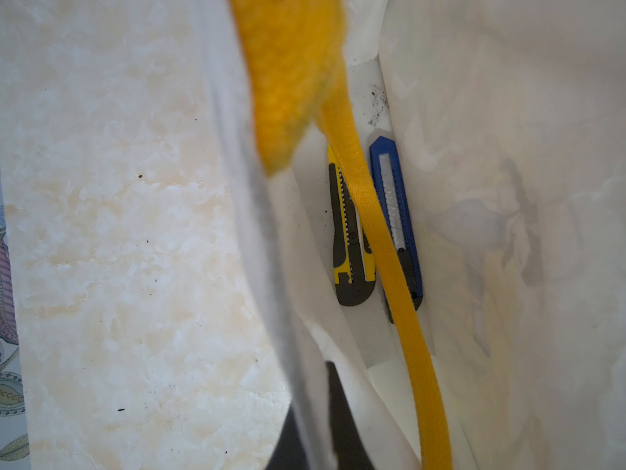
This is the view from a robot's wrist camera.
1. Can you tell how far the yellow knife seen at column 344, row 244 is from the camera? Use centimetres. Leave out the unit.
24.4
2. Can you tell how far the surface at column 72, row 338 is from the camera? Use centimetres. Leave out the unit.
29.4
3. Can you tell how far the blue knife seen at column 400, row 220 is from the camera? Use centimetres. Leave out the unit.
22.5
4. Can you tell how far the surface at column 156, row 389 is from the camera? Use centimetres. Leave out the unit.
28.6
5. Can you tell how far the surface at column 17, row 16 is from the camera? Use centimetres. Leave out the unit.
27.9
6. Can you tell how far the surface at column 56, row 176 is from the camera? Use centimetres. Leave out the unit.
28.5
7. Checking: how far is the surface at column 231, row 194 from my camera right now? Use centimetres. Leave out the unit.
26.4
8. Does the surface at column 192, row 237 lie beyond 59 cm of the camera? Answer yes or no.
No.
